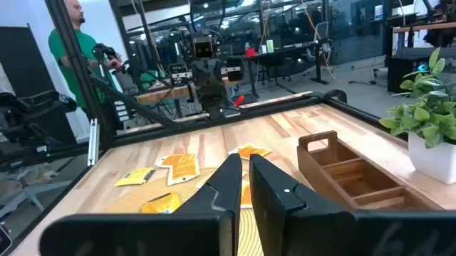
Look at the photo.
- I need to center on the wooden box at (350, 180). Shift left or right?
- From what I can see, right.
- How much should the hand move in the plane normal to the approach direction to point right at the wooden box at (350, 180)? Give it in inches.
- It's 7.1 in right and 5.7 in down.
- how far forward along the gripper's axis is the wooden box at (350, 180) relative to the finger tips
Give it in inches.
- Around 8.1 in forward.
